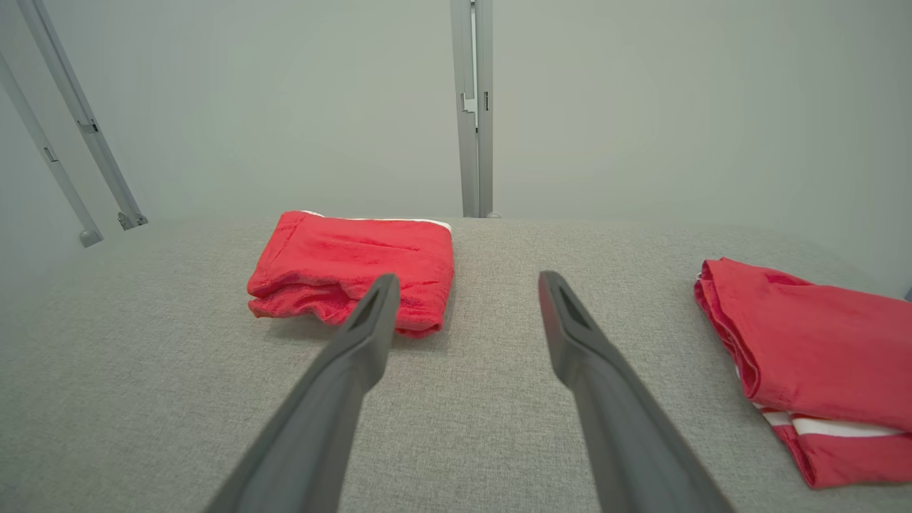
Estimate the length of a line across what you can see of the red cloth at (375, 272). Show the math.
True span ≈ 16.2 cm
Edge pixels: (260, 257), (450, 283)
Apparent span = sqrt((450 - 260)^2 + (283 - 257)^2) = 192 px
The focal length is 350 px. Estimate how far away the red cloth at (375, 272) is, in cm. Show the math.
Depth = focal length * true span / apparent span = 350 * 16.2 / 192 = 29.5 cm
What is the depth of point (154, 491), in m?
0.201
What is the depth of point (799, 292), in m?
0.276
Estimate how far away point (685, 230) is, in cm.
44.0
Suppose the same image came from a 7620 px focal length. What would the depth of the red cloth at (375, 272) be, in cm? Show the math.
Depth = focal length * true span / apparent span = 7620 * 16.2 / 192 = 642.9 cm
